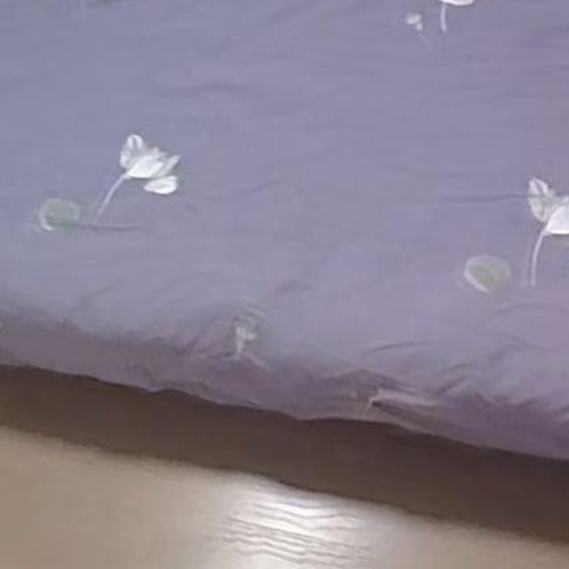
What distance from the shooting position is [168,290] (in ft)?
3.513

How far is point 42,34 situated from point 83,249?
1.609 ft

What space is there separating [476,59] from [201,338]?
2.121ft

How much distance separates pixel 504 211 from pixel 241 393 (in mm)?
437

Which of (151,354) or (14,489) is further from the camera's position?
(14,489)

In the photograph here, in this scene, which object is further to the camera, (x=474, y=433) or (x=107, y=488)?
(x=107, y=488)

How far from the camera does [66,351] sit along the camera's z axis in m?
1.164

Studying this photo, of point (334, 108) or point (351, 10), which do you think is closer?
point (334, 108)

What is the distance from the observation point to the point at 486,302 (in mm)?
1053

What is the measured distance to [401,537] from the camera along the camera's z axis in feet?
4.141

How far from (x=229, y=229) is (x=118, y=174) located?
200mm

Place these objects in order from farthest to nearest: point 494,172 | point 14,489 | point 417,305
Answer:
point 14,489 > point 494,172 > point 417,305

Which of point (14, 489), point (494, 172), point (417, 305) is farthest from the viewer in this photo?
point (14, 489)

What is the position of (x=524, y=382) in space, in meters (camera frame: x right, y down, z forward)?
(0.281, 0.112, 1.013)

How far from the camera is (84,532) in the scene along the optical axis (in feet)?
4.116

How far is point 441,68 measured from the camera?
1.309 m

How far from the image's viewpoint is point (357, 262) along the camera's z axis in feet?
3.598

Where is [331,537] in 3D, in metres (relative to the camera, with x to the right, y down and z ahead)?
(0.067, 0.364, 1.268)

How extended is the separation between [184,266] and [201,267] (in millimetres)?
21

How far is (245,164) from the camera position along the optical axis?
1197mm

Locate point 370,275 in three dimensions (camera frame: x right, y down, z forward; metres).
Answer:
(0.110, -0.013, 1.085)

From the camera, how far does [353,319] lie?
105.1cm

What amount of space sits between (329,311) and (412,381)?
0.425ft
